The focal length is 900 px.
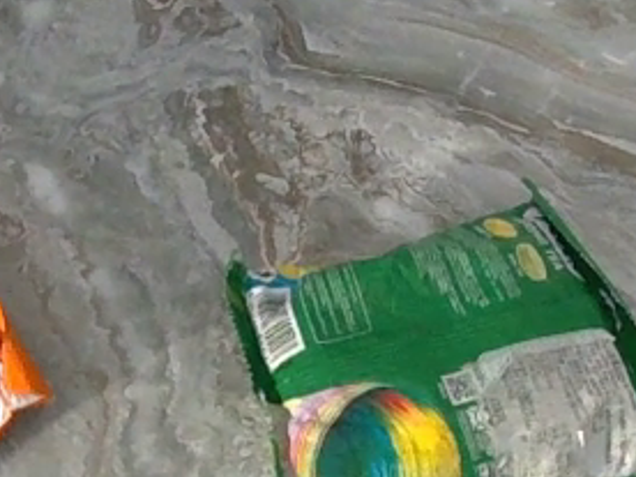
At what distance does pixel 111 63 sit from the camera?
456 mm

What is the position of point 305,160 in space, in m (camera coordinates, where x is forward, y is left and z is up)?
(0.417, 0.004, 0.035)

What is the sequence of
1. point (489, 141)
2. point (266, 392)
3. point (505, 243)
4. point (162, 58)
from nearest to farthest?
point (266, 392), point (505, 243), point (489, 141), point (162, 58)

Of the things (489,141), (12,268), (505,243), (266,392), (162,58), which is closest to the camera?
(266,392)

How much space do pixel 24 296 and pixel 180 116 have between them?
11.1 cm

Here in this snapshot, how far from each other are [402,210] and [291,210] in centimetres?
4.8

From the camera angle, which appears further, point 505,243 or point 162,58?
point 162,58

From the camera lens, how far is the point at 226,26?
1.537ft

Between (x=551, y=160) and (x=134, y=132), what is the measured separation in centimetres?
19.1

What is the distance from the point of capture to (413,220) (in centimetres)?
39.6

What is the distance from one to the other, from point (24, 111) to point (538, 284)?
251mm

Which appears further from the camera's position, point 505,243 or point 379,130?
point 379,130

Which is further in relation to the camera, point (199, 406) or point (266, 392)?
point (199, 406)

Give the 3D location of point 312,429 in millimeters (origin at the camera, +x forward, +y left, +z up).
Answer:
(298, 2, -64)

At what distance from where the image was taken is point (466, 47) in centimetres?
45.5

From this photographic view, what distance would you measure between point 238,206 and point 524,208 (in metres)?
0.12

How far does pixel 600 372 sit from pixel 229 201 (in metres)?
0.18

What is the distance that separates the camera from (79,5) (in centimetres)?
47.9

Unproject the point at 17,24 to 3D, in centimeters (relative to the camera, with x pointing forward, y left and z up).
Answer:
(47.2, 14.3, 10.2)

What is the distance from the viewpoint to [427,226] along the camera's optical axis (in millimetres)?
393

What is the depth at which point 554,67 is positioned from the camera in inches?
17.57

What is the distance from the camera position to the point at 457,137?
423 mm

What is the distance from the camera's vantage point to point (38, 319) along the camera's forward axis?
1.232 ft
